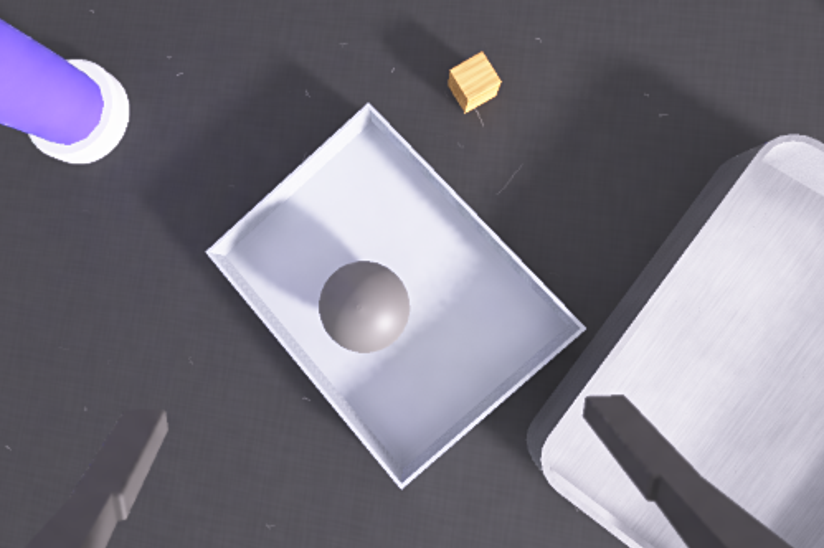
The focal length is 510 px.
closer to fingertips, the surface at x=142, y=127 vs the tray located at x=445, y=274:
The tray located at x=445, y=274
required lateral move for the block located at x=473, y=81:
Right
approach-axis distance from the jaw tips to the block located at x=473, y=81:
0.289m
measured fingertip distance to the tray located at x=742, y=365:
0.360m
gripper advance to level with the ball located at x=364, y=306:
0.197m
